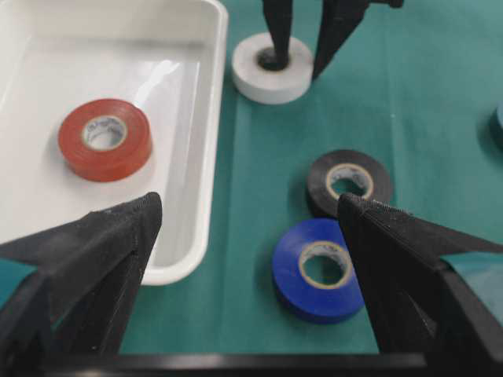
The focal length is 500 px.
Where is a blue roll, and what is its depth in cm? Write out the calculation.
Position in the image: (317, 302)
Edge pixels: (297, 224), (328, 323)
Size in pixels = √((328 - 297)² + (323 - 224)²) = 104 px
True size ≈ 7.3 cm
Distance from the camera = focal length × true size / size in pixels = 500 × 7.3 / 104 = 35.1 cm
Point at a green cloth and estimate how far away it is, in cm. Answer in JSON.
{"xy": [409, 93], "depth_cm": 47.1}
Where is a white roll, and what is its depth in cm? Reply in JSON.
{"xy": [266, 86], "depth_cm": 45.3}
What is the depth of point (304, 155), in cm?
43.1
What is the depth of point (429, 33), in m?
0.516
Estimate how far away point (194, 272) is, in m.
0.372
